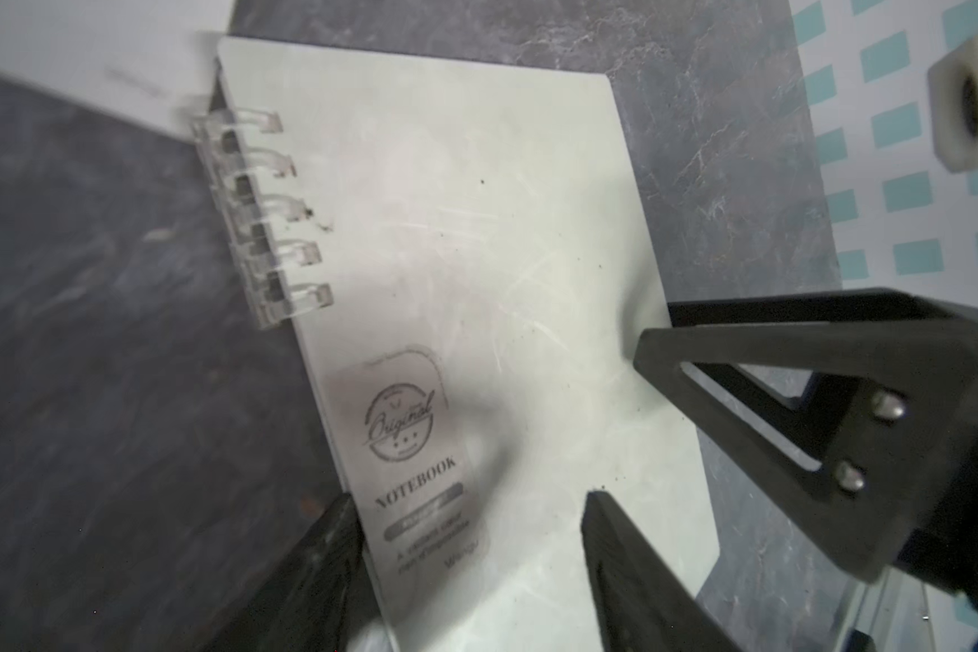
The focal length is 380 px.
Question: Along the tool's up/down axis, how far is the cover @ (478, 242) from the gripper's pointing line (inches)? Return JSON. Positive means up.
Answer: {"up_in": 2.0}

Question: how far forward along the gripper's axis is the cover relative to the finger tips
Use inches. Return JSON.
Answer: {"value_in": 2.1}

